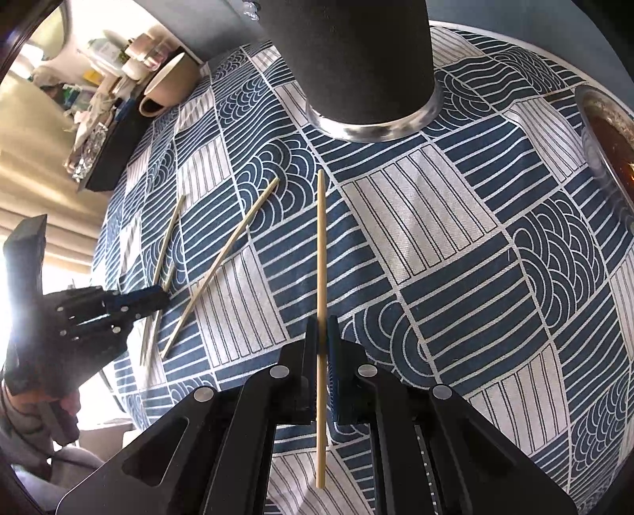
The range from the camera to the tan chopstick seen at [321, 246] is 14.1 centimeters.
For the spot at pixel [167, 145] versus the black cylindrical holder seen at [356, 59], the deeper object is the spot at pixel [167, 145].
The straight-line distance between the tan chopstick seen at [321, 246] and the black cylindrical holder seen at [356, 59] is 11.1 centimeters.
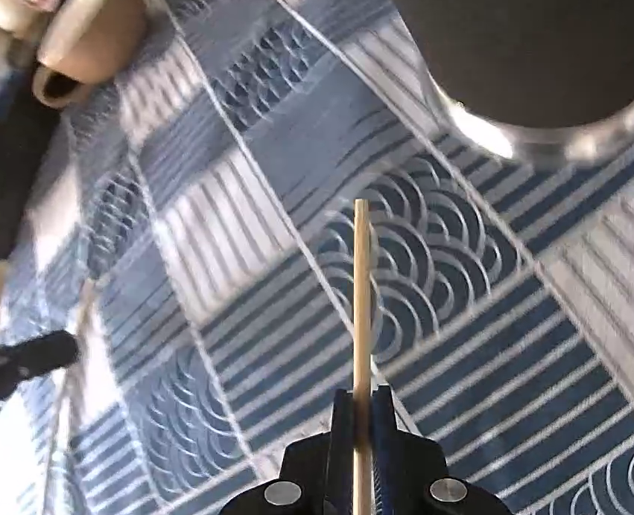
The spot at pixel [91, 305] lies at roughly 28.7 centimeters from the camera.
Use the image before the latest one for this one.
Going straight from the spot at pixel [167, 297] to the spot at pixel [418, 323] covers 20.8 centimeters.
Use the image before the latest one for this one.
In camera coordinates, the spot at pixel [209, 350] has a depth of 16.9 centimeters.
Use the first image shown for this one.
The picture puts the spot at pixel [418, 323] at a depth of 12.1 centimeters.
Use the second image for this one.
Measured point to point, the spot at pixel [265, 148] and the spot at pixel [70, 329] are 19.3 centimeters apart.
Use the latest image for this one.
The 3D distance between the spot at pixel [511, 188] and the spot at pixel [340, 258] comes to 7.8 centimeters.
